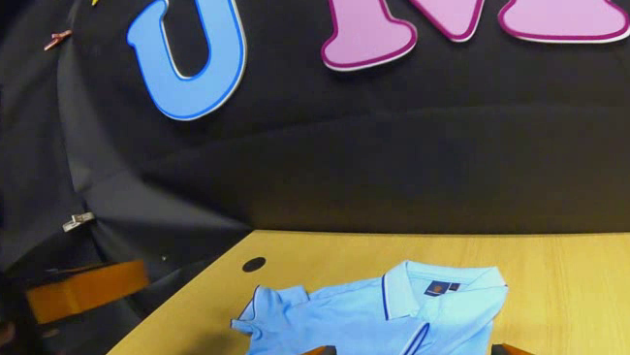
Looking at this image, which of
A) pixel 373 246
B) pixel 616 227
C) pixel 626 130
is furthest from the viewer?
pixel 373 246

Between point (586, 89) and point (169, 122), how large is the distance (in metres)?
0.691

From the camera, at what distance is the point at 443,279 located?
0.379 metres

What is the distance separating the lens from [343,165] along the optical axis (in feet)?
1.546

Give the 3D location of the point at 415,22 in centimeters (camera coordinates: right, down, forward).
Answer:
(9.5, -19.9, 29.5)

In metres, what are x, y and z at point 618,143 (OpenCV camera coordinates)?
(0.345, -0.064, 0.234)

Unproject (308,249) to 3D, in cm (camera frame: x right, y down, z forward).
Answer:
(-1.6, 15.5, 58.4)

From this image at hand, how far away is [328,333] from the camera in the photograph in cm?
35.2

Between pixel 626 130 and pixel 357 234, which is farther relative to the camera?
pixel 357 234

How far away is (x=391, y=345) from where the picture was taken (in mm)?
295

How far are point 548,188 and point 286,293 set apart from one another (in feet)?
1.385

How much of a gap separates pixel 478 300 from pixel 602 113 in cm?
29.7

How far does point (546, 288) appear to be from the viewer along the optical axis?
0.891ft

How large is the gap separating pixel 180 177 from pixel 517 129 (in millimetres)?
672

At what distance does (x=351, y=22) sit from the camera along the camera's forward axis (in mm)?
329

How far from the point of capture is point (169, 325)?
0.461m

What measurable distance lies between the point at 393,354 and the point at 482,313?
115 mm

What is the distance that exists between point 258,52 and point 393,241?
41.7 cm

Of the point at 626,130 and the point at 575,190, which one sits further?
the point at 575,190

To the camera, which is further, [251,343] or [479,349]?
[251,343]

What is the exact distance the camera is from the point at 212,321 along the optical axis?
17.34 inches

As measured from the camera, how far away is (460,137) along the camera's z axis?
35.1 cm

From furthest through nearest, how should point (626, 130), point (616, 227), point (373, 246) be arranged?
point (373, 246) → point (616, 227) → point (626, 130)
